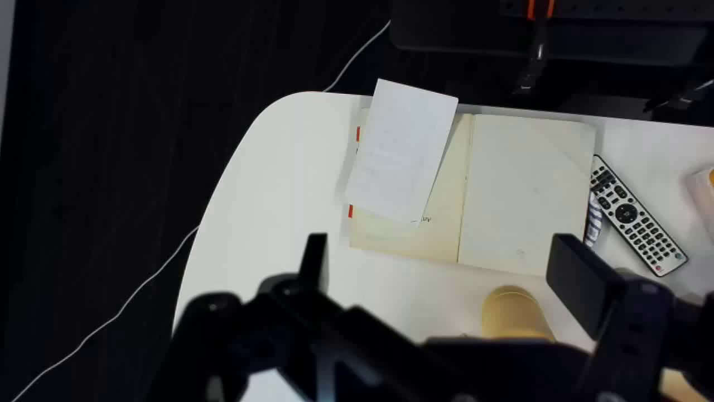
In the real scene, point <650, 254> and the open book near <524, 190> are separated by 0.203 m, point to point.
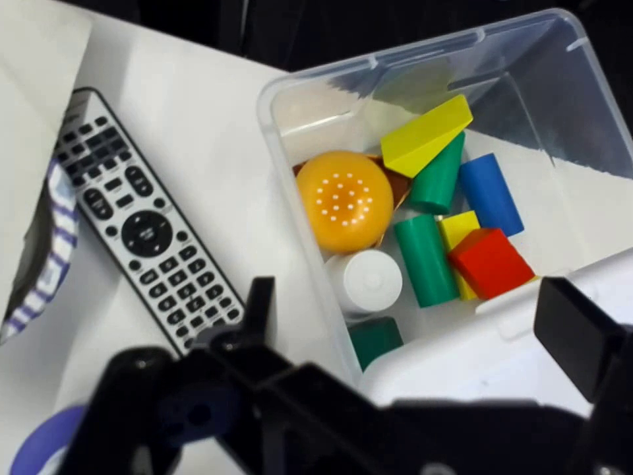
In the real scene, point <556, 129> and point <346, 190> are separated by 0.143 m, point to point.
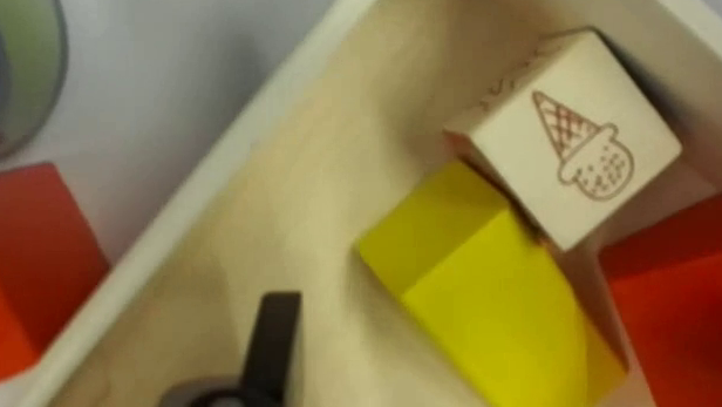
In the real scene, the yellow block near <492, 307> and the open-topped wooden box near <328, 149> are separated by 0.047 m, point to point.
